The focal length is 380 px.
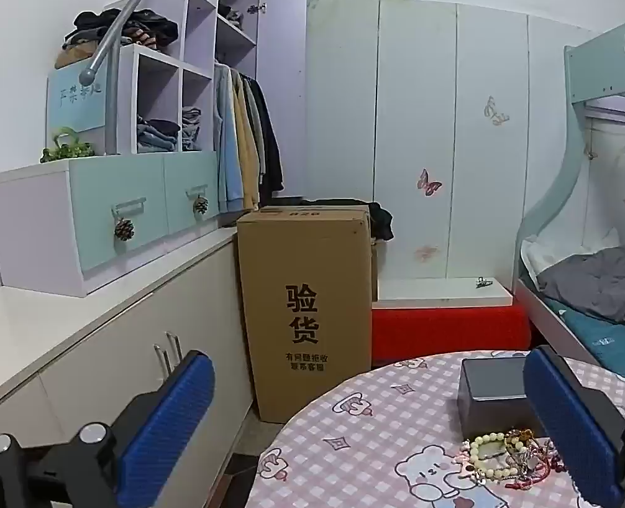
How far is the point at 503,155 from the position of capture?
1.715 meters

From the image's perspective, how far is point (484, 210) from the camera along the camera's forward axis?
5.913ft

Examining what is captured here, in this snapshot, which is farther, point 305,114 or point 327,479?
point 305,114

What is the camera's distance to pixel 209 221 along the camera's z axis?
1346 mm

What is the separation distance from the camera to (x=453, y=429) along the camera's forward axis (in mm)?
417

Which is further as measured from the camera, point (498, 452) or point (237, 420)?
point (237, 420)

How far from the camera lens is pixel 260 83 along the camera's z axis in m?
1.739

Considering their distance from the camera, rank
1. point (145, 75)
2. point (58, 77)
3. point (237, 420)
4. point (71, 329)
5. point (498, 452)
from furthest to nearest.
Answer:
1. point (237, 420)
2. point (145, 75)
3. point (58, 77)
4. point (71, 329)
5. point (498, 452)

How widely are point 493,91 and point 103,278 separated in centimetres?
183.5

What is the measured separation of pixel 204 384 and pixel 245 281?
1.229 meters

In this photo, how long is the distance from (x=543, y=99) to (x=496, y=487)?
6.327ft

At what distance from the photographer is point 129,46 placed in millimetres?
821

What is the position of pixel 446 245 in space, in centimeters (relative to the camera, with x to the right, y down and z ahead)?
(68.2, -4.4, 188.2)

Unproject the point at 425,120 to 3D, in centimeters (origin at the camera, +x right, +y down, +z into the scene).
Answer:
(54.0, -65.5, 174.7)

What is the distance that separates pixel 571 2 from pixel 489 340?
1.915 m

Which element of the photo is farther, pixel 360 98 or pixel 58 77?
pixel 360 98

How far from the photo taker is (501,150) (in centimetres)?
171.2

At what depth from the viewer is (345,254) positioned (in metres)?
1.237

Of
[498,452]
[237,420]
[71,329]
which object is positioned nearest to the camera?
[498,452]

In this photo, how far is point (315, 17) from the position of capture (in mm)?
1696

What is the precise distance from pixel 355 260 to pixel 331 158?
801mm

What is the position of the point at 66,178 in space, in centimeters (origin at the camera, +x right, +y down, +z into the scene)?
(-52.7, -15.1, 67.9)

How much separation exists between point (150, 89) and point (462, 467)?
4.154ft
